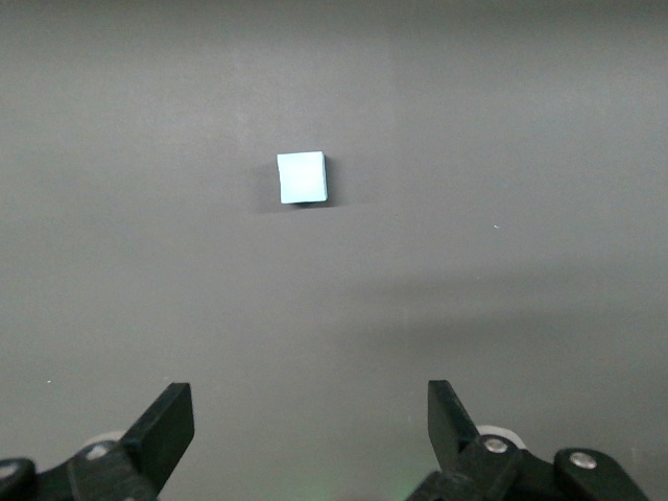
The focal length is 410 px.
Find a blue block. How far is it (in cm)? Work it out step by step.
Position in the image: (302, 177)
Edge pixels: (300, 153), (305, 204)
Apparent size = sqrt((305 - 300)**2 + (204 - 153)**2) = 51 px
Physical size ~ 6.5 cm
Depth = focal length * physical size / apparent size = 410 * 6.5 / 51 = 52.3 cm
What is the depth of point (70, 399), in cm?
64.1
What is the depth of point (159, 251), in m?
0.595
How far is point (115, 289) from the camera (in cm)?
60.7
